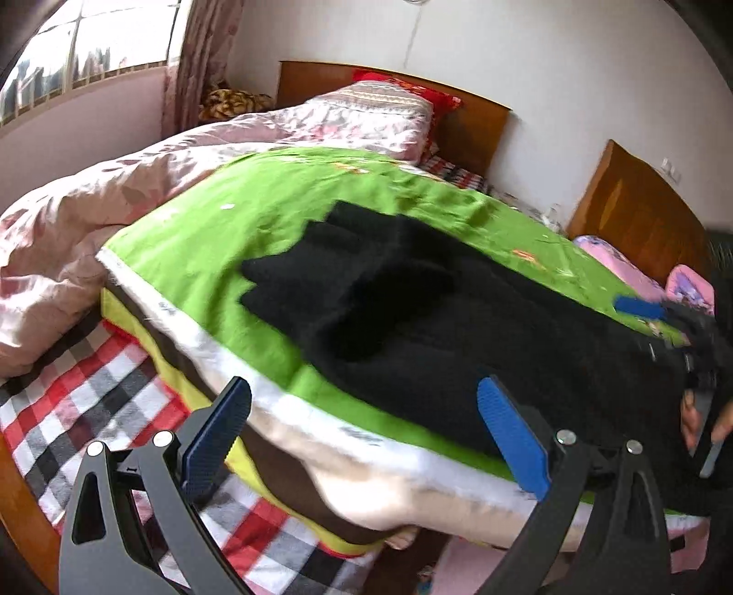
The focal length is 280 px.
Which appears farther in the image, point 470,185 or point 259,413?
point 470,185

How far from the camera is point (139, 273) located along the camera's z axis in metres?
0.22

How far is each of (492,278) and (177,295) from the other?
27.0 centimetres

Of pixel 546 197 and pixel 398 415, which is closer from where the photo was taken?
pixel 398 415

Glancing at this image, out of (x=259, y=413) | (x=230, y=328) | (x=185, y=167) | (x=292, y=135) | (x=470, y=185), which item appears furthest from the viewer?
(x=470, y=185)

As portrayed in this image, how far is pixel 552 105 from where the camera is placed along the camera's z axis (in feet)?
3.26

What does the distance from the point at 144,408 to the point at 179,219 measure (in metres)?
0.23

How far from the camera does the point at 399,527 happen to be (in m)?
0.12

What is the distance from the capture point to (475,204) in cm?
41.6

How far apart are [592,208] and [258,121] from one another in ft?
5.63

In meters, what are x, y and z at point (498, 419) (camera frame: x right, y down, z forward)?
(0.049, 0.043, 0.089)

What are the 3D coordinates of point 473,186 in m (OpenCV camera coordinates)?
(0.517, -0.553, 1.203)

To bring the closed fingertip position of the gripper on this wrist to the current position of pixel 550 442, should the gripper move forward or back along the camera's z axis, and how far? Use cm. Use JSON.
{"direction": "back", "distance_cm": 6.9}

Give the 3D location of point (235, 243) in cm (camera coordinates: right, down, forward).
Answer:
(-11.8, -5.3, 23.6)

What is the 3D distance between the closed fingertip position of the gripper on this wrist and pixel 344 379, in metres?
0.02

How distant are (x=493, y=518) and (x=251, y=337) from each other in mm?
193

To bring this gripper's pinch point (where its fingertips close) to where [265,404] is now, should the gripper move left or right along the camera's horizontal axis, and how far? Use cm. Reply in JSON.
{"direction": "left", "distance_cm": 6.3}

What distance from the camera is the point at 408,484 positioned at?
0.12 m

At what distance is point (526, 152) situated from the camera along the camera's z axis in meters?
1.23

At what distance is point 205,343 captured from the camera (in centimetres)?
18.2

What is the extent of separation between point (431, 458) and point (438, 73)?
1716mm

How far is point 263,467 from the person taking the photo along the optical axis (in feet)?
0.53

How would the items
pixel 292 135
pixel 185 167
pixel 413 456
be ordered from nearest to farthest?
pixel 413 456 < pixel 185 167 < pixel 292 135

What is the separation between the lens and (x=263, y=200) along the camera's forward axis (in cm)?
28.1

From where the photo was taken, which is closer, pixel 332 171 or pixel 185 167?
pixel 332 171

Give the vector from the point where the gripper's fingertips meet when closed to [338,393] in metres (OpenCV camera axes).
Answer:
(-0.016, 0.021, 0.036)

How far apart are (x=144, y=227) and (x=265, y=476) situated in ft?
1.02
